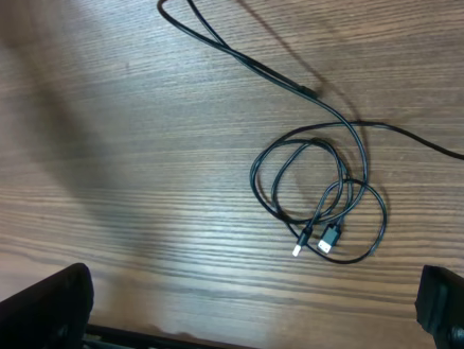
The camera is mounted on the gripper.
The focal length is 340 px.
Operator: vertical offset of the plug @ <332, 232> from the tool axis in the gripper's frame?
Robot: 0.128 meters down
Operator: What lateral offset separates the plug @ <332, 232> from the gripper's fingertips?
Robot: 0.065 meters right
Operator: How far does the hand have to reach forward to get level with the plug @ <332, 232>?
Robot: 0.194 meters
